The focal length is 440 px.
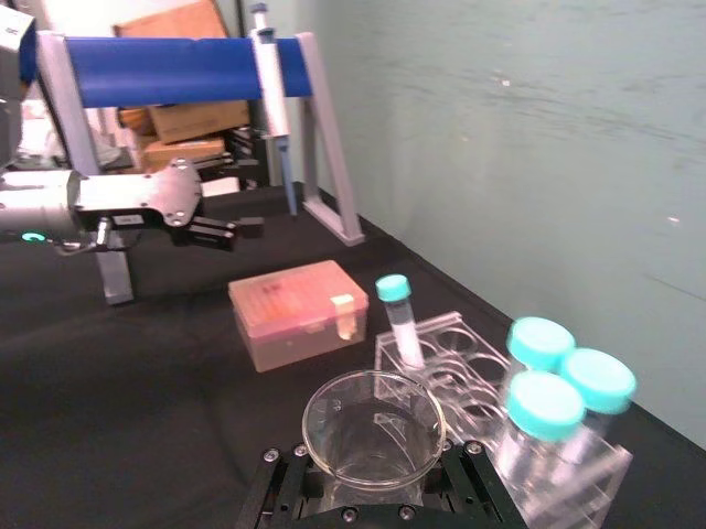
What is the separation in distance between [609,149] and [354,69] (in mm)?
736

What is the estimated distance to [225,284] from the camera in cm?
53.3

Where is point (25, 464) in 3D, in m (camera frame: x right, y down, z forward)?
(-0.239, 0.146, 0.316)

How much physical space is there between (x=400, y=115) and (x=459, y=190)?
0.25 m

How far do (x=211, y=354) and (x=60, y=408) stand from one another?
0.423ft

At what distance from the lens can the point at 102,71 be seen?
17.57 inches

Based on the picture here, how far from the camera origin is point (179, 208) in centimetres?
35.2

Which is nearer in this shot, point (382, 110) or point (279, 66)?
point (279, 66)

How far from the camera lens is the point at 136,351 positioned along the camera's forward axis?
425 mm

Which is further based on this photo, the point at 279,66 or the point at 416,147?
the point at 416,147

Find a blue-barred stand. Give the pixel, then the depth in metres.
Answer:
(167,61), 0.472 metres

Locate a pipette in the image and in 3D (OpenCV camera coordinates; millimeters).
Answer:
[267,93], at (-100, -207, 520)

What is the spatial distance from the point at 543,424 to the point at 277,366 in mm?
261

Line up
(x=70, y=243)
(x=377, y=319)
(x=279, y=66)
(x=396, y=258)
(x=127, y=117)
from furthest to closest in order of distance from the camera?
1. (x=127, y=117)
2. (x=396, y=258)
3. (x=279, y=66)
4. (x=377, y=319)
5. (x=70, y=243)

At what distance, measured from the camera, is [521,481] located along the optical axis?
228 millimetres

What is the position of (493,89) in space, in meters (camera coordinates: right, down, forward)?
(0.251, -0.310, 0.761)

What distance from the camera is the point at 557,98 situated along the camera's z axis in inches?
25.95

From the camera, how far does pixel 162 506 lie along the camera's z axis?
0.946ft

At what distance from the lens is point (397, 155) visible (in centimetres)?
106.9
